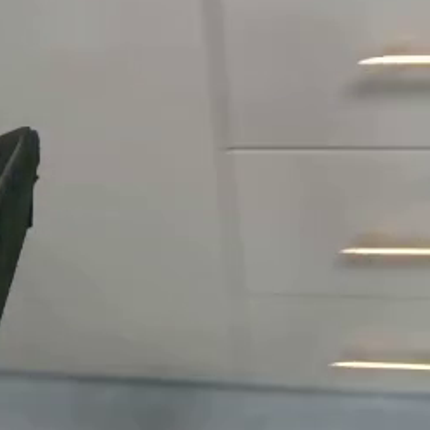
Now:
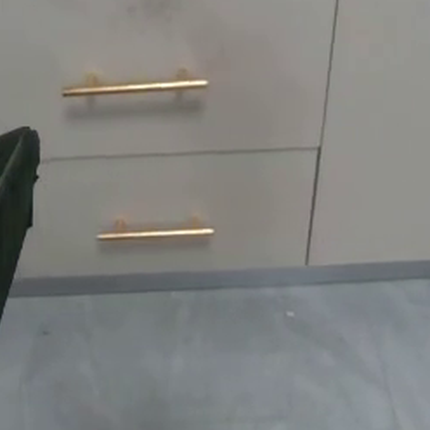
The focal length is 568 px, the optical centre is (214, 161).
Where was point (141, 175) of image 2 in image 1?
[395, 316]
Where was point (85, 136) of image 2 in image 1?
[354, 282]
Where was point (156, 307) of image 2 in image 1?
[372, 424]
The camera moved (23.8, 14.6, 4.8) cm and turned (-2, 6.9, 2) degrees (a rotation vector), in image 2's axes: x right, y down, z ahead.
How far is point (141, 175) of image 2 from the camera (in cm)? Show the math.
In image 1: (395, 316)
Lens distortion: small
Without the rotation = (395, 316) rotated by (2, -6.9, -2) degrees = (326, 286)
Disparity in x = 326 − 141 = 185 px
Pixels from centre = 326 − 214 = 112 px
Depth = (focal length × move right − pixels from centre × move ahead) / disparity = (568 × 23.8 − 112 × 4.8) / 185 = (13518.4 − 537.6) / 185 = 12980.8 / 185 = 70.2 cm
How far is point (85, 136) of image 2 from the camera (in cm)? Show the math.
In image 1: (354, 282)
Lens distortion: small
Without the rotation = (354, 282) rotated by (2, -6.9, -2) degrees = (286, 255)
Disparity in x = 286 − 85 = 201 px
Pixels from centre = 286 − 214 = 72 px
Depth = (focal length × move right − pixels from centre × move ahead) / disparity = (568 × 23.8 − 72 × 4.8) / 201 = (13518.4 − 345.6) / 201 = 13172.8 / 201 = 65.5 cm
